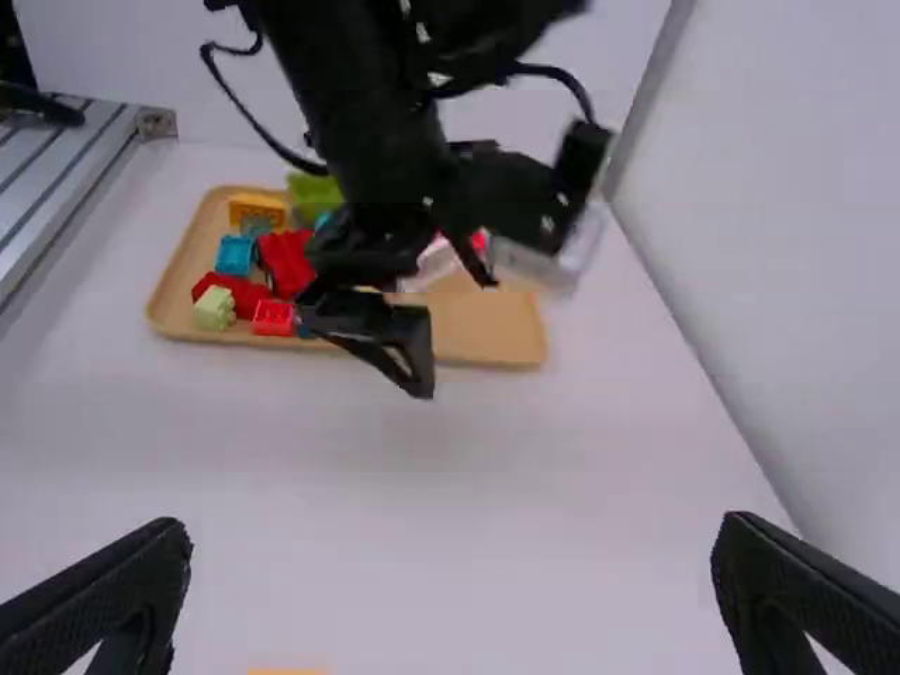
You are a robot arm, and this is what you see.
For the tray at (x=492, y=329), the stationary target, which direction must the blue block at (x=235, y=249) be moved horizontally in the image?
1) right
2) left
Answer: 1) right
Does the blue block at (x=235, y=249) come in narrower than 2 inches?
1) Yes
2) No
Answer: 1) Yes
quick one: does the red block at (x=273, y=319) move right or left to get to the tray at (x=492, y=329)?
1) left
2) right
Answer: 2) right
